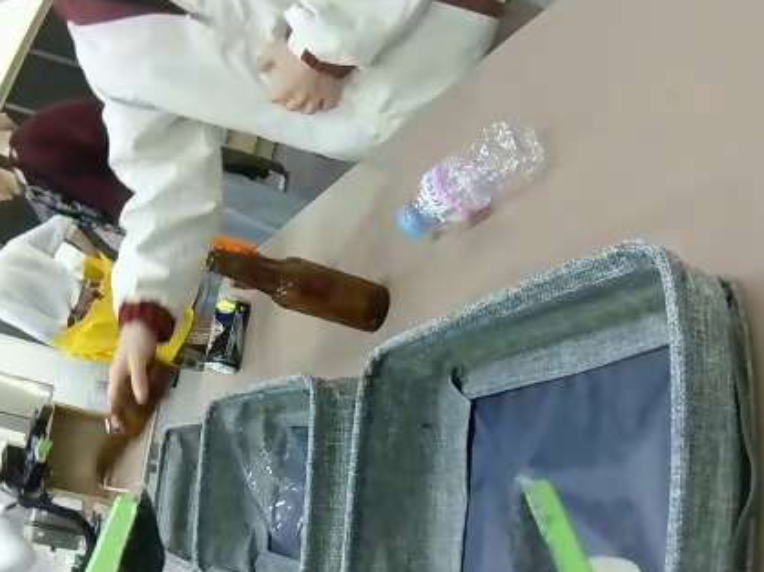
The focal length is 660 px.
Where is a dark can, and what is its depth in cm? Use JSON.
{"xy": [232, 312], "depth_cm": 113.4}
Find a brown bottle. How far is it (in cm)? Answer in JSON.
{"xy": [309, 288], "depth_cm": 66.2}
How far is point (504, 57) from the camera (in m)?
0.600
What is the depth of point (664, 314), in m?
0.358
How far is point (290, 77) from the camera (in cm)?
71.7
